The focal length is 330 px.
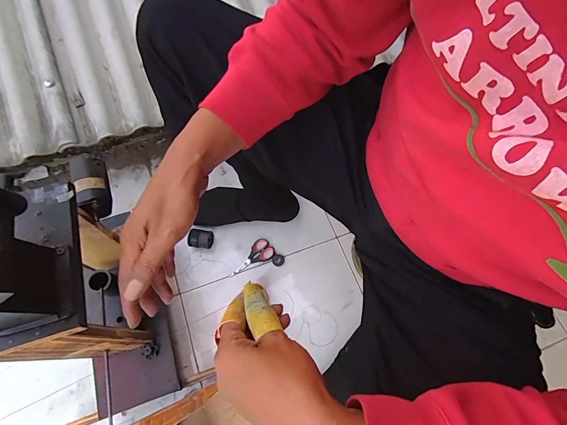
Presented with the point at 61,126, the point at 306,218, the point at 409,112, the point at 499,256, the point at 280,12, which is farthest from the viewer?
the point at 306,218

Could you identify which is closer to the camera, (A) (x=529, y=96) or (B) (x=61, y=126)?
(A) (x=529, y=96)

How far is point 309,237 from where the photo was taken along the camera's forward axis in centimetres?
83.3

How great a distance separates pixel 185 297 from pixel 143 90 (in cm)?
49.0

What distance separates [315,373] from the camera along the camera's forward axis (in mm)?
274

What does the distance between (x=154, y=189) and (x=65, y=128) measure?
516 millimetres

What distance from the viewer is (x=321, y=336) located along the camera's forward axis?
2.424 ft

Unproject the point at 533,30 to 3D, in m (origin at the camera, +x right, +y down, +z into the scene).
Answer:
(0.134, -0.098, 0.173)

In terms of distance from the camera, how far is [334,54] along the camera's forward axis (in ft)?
1.207

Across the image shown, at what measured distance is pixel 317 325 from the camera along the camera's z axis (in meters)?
0.747

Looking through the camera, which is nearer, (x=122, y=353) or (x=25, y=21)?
(x=122, y=353)

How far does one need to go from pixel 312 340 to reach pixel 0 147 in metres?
0.781

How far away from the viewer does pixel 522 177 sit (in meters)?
0.200

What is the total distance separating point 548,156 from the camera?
0.595 ft

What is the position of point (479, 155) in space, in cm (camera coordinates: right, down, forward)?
(13.4, -3.9, 22.1)

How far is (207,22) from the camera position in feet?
1.431

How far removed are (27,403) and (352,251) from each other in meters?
0.756

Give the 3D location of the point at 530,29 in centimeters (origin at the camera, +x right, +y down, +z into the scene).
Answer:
(13.4, -9.9, 17.4)

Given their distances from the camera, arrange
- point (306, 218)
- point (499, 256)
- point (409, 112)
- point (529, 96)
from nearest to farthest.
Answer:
point (529, 96)
point (499, 256)
point (409, 112)
point (306, 218)

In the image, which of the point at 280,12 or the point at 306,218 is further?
the point at 306,218

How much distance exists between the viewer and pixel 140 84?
0.777 m

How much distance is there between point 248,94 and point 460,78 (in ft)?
0.687

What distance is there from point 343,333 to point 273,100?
56.1cm
